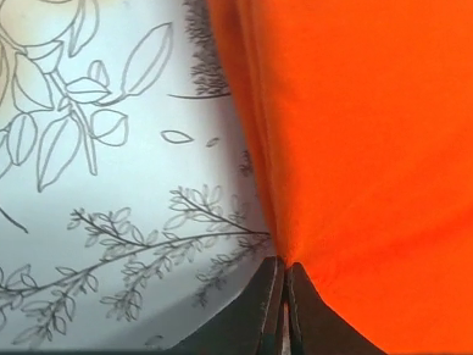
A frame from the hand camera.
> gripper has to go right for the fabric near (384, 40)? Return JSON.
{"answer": true}
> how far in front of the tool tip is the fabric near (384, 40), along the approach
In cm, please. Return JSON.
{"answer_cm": 6.4}
